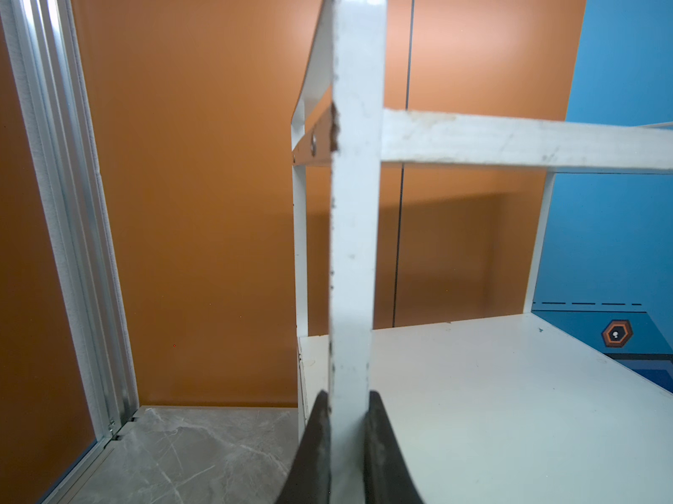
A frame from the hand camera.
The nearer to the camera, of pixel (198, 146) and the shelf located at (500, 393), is the shelf located at (500, 393).
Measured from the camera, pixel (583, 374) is 237 millimetres away.
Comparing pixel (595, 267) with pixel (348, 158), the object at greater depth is pixel (595, 267).
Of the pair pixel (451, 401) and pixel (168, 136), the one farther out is pixel (168, 136).
